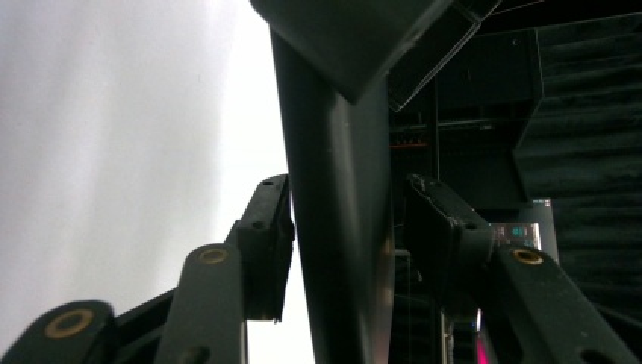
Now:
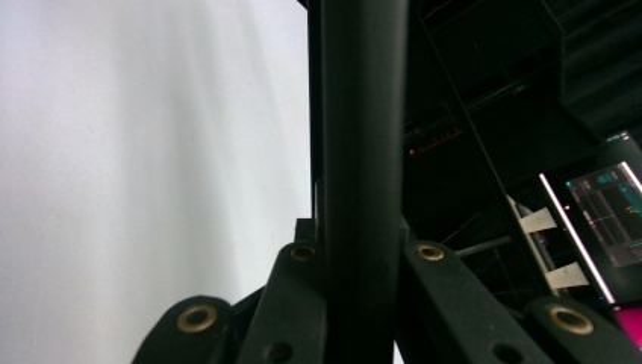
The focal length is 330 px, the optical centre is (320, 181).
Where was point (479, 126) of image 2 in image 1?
[440, 146]
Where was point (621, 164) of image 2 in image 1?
[534, 224]
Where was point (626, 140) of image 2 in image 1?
[546, 206]
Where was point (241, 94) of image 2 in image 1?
[257, 41]
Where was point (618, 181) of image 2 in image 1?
[526, 237]
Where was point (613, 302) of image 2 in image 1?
[480, 330]
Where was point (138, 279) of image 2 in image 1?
[104, 210]
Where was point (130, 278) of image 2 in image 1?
[97, 207]
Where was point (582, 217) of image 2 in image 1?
hidden
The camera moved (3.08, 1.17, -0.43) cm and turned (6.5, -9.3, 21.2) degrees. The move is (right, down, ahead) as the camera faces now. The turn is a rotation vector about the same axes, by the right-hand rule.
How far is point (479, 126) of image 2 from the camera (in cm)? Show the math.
Same point in image 1: (440, 146)
Lens distortion: small
With the camera's turn undone = (440, 146) rotated by (-6.5, 9.3, -21.2) degrees = (486, 128)
Disparity in x = 486 - 479 = 7 px, too small to triangulate
Depth ~ 183.5 cm
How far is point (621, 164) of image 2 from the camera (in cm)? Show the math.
Same point in image 1: (534, 224)
Lens distortion: small
With the camera's turn undone = (534, 224) rotated by (-6.5, 9.3, -21.2) degrees = (630, 167)
Disparity in x = 630 - 621 = 9 px, too small to triangulate
Depth ~ 131.3 cm
